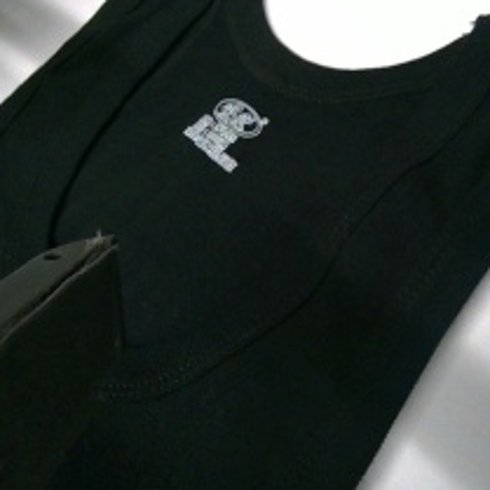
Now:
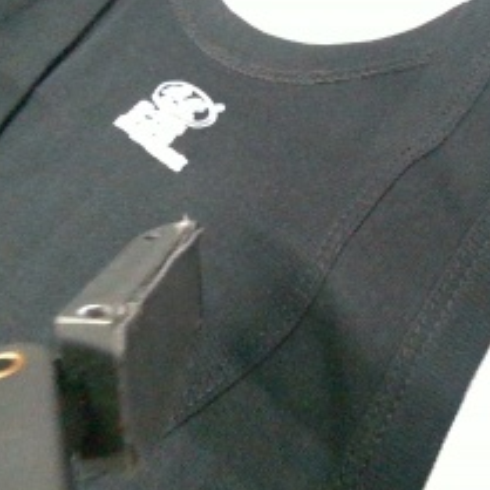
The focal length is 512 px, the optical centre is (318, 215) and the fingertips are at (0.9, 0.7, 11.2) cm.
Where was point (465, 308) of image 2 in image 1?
[439, 282]
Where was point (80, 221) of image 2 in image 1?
[155, 209]
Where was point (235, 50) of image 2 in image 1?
[279, 74]
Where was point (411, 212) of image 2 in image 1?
[403, 208]
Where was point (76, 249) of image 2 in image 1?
[151, 231]
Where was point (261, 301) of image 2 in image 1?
[287, 274]
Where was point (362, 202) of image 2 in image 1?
[366, 200]
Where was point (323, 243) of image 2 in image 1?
[335, 230]
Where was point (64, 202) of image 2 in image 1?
[144, 194]
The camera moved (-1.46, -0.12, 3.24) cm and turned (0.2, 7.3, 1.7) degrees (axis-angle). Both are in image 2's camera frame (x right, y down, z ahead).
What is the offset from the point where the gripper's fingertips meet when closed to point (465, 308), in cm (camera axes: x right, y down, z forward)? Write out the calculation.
Match in image 1: (439, 282)
Lens distortion: small
Without the rotation = (439, 282) rotated by (-0.2, -7.3, -1.7) degrees = (374, 280)
Disparity in x = 374 − 465 = -91 px
Pixels from centre = 374 − 318 = 56 px
Depth = (focal length × move right − pixels from centre × move ahead) / disparity = (512 × (-1.46) − 56 × 3.24) / (-91) = (-747.52 − 181.44) / (-91) = -928.96 / (-91) = 10.2 cm
Right of the camera = (x − centre x) × depth / focal length = (465 − 318) × 10.2 / 512 = 2.9 cm
Down from the camera = (y − centre y) × depth / focal length = (308 − 215) × 10.2 / 512 = 1.9 cm
From the fingertips = (right, down, depth) − fingertips = (2.9, 1.9, 10.2) − (0.9, 0.7, 11.2) = (2.0, 1.2, -1.0) cm
If I closed now, would that point be between the fingertips? maybe
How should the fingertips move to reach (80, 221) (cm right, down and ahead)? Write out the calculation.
Match in image 1: (155, 209)
Lens distortion: small
Without the rotation = (155, 209) rotated by (-0.2, -7.3, -1.7) degrees = (80, 217)
Disparity in y = 217 − 221 = -4 px, too small to triangulate
Depth by eye ≈ 13.3 cm
Right of the camera = (x − centre x) × depth / focal length = (80 − 318) × 13.3 / 512 = -6.2 cm
Down from the camera = (y − centre y) × depth / focal length = (221 − 215) × 13.3 / 512 = 0.2 cm
From the fingertips = (right, down, depth) − fingertips = (-6.2, 0.2, 13.3) − (0.9, 0.7, 11.2) = (-7.1, -0.5, 2.1) cm
If I closed now, would that point be between the fingertips? no
